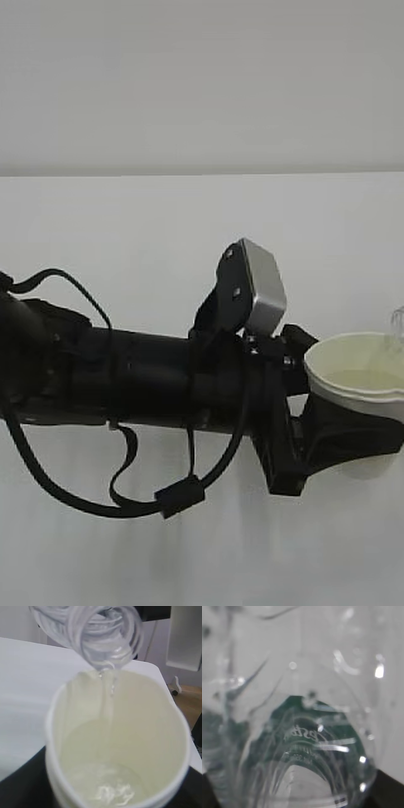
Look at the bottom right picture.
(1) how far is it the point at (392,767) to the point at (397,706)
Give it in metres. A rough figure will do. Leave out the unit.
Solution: 0.11
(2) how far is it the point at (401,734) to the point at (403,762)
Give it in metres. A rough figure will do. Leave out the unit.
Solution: 0.05
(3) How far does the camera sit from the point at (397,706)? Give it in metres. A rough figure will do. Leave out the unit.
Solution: 0.38
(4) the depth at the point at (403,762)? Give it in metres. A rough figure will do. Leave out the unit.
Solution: 0.38
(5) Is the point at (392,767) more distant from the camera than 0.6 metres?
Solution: no
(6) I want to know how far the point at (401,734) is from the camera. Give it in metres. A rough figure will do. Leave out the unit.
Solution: 0.38
